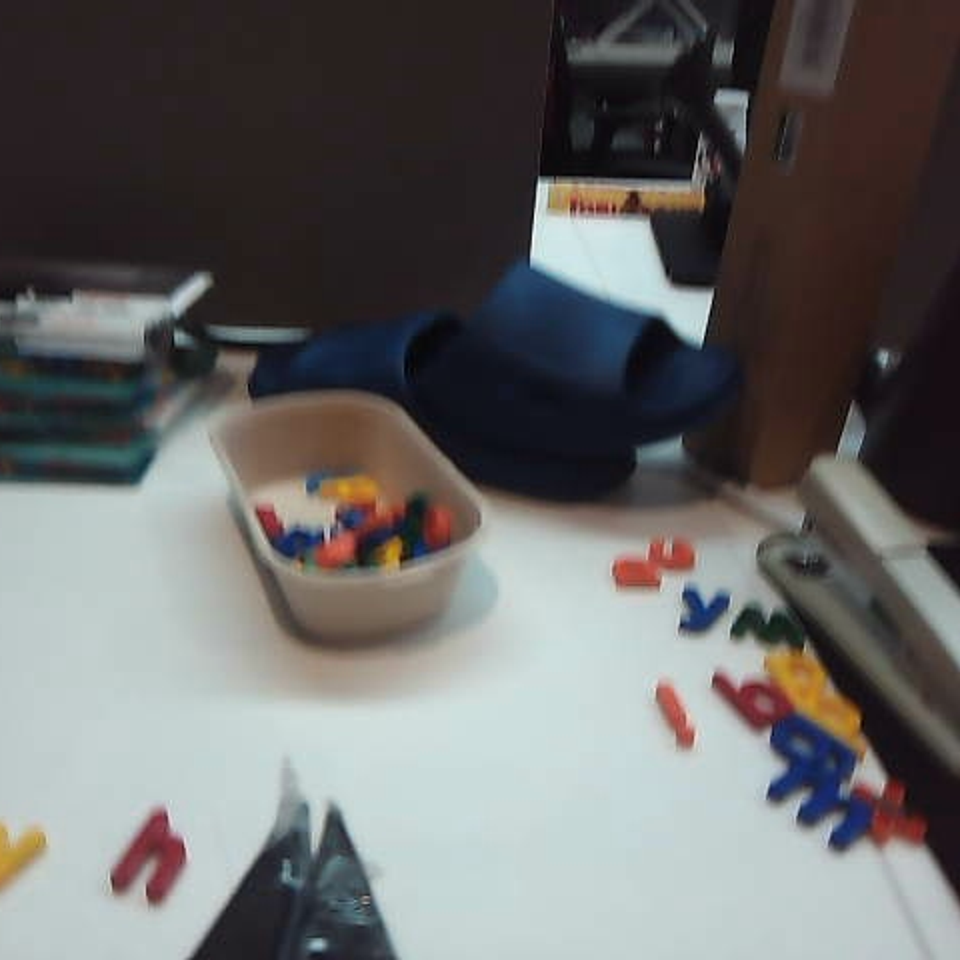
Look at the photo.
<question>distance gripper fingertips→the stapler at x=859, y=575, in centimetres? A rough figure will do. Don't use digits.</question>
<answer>thirty-nine centimetres</answer>
